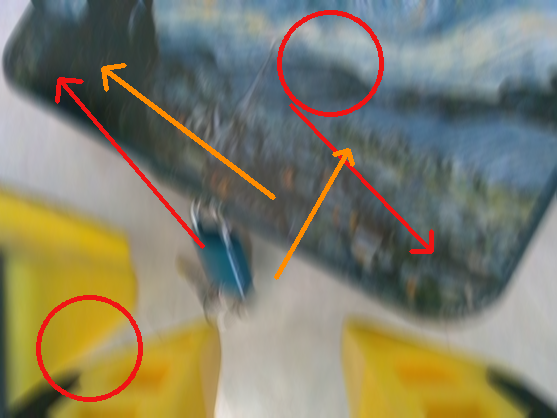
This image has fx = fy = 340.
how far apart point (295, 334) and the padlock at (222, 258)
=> Approximately 4.9 cm
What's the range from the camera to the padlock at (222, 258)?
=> Approximately 13.6 cm
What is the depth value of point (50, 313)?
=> Approximately 7.7 cm
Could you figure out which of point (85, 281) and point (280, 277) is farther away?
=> Point (280, 277)
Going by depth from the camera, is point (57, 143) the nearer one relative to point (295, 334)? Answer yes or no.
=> No
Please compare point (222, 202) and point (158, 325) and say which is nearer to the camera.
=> Point (222, 202)
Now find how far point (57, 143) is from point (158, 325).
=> Approximately 13.1 cm
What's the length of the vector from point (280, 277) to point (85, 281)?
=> Approximately 8.8 cm
